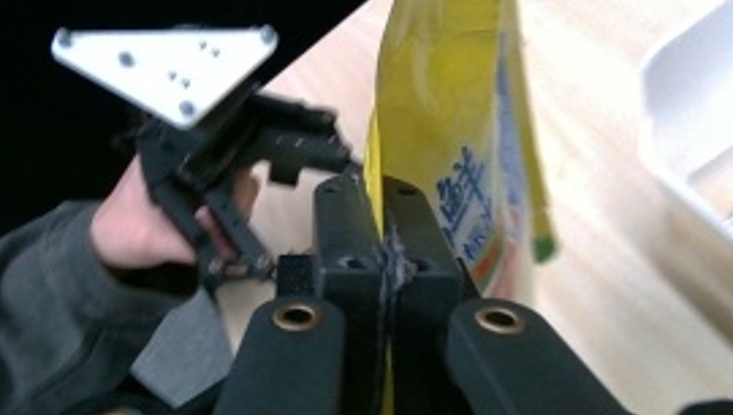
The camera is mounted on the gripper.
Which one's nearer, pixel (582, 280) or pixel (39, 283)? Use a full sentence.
Depth-wise, of pixel (582, 280) and pixel (39, 283), the nearer is pixel (582, 280).
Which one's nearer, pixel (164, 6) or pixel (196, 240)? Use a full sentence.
Depth-wise, of pixel (164, 6) and pixel (196, 240), the nearer is pixel (196, 240).
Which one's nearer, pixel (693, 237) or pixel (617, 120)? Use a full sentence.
Depth-wise, of pixel (693, 237) and pixel (617, 120), the nearer is pixel (693, 237).
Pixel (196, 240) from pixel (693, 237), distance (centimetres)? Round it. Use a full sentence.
A straight line from pixel (196, 240) to pixel (693, 237) would be 24 cm long.
